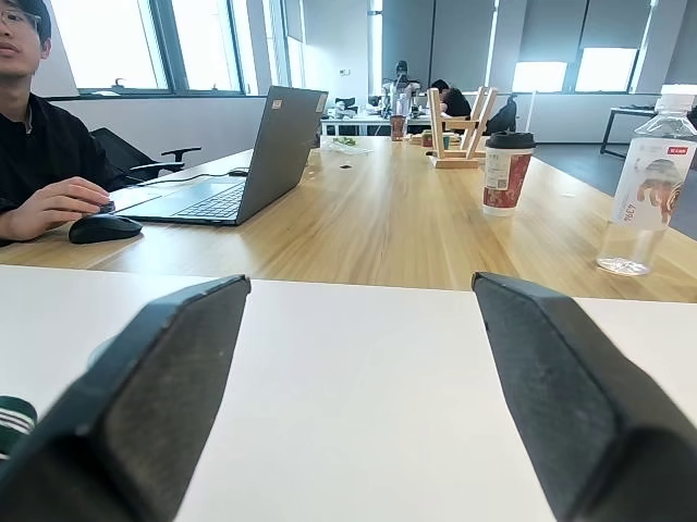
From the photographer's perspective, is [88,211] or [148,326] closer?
[148,326]

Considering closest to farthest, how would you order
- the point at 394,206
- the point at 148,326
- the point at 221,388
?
1. the point at 148,326
2. the point at 221,388
3. the point at 394,206

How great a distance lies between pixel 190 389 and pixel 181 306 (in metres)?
0.02

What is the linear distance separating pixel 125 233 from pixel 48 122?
0.66 meters

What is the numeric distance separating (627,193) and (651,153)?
4.6 cm

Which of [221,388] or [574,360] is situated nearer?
[574,360]

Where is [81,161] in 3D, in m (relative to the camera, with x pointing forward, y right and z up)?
(0.943, -0.783, 0.332)

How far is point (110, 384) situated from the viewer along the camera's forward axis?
5.4cm

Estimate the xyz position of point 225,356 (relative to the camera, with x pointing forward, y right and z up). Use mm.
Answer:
(88, -34, -21)

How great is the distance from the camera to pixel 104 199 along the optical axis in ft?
1.98

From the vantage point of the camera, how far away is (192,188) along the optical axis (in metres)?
0.92

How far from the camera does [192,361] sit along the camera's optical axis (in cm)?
7.1

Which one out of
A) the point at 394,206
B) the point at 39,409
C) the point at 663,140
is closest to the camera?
the point at 39,409

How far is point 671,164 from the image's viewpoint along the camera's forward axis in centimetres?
35.2

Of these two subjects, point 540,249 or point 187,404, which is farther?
point 540,249

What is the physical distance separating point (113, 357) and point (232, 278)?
0.127 feet

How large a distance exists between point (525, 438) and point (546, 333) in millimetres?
28

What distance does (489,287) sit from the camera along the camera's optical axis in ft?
0.30

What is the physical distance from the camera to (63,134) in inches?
35.81

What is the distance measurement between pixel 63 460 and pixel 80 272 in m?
0.50

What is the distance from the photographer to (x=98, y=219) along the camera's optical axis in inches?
21.12

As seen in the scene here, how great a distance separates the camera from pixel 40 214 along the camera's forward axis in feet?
1.77

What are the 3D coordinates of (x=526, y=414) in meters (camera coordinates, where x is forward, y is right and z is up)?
(0.073, 0.038, -0.030)
